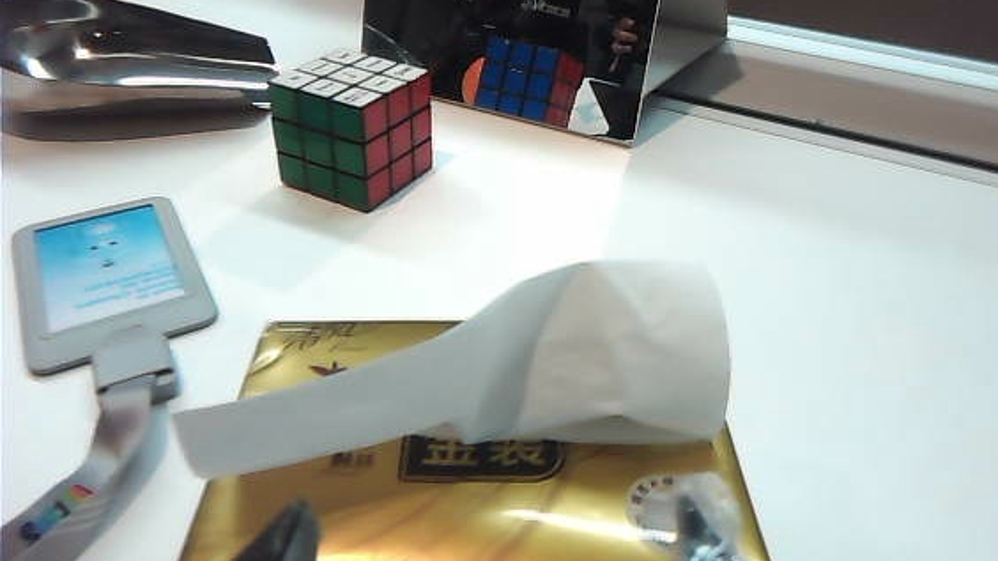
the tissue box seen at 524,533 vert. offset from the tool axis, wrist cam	8.2 cm down
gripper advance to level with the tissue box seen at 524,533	5.6 cm
